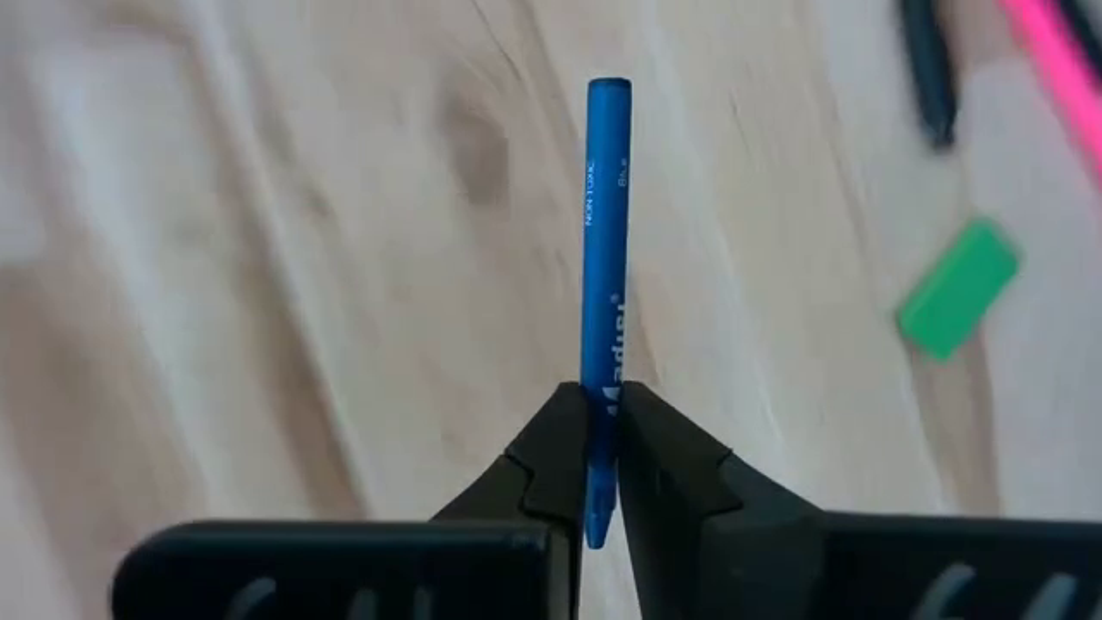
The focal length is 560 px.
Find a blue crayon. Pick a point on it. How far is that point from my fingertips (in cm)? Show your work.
Where the fingertips would meet: pixel (606, 412), depth ≈ 11.0 cm
Blue crayon: pixel (601, 259), depth ≈ 9.0 cm
Ahead = object depth - fingertip depth = 9.0 - 11.0 = -2.0 cm
Right of the fingertips ≈ -0.3 cm
Down from the fingertips ≈ -2.8 cm
Total distance = √(ahead² + right² + down²) = √((-2.0)² + (-0.3)² + (-2.8)²) = 3.5 cm
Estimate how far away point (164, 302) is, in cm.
16.1
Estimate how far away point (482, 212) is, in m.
0.170
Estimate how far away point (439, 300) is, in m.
0.170
